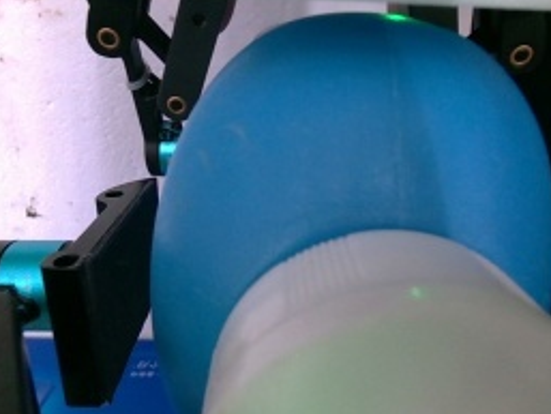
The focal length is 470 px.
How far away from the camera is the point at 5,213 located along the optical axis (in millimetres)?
281

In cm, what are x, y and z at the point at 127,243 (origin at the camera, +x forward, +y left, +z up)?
(10.4, 3.3, -0.8)

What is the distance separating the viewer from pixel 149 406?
0.25 meters

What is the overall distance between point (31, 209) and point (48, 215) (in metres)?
0.01

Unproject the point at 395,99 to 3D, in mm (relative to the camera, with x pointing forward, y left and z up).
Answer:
(75, -19, 17)

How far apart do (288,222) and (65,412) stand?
22.8 cm

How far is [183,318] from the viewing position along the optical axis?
79mm

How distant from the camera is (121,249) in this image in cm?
10.1

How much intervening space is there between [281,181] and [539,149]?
0.159 ft

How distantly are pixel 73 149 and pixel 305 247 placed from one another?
23.8cm

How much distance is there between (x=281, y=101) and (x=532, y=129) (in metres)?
0.05

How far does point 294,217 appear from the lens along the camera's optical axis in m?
0.07

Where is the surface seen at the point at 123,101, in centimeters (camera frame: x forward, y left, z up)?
(26.4, 8.7, 6.0)

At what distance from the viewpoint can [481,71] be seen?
8.1cm

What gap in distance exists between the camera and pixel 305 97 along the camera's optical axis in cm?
7.6

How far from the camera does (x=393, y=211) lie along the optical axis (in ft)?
0.24

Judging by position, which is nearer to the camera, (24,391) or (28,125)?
(24,391)

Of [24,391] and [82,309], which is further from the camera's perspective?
[82,309]

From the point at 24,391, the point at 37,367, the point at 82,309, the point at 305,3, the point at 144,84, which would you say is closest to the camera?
the point at 24,391

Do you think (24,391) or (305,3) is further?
(305,3)

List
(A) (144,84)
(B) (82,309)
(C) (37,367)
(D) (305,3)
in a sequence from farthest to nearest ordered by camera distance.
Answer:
(C) (37,367), (D) (305,3), (A) (144,84), (B) (82,309)

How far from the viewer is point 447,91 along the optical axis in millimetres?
77
